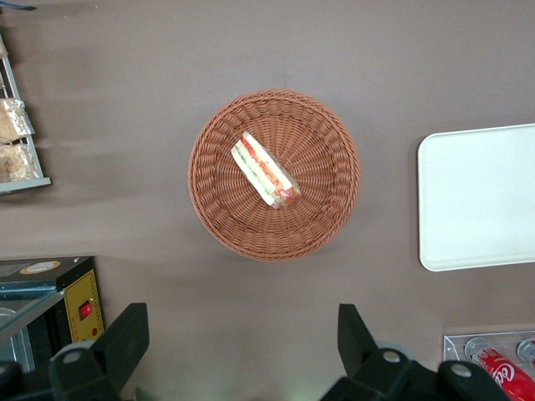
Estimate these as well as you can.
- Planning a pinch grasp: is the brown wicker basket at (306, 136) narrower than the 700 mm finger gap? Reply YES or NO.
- YES.
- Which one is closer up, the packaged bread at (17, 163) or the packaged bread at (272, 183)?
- The packaged bread at (272, 183).
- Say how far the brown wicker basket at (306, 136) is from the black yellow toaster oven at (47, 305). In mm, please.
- 502 mm.
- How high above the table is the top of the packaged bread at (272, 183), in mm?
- 130 mm.
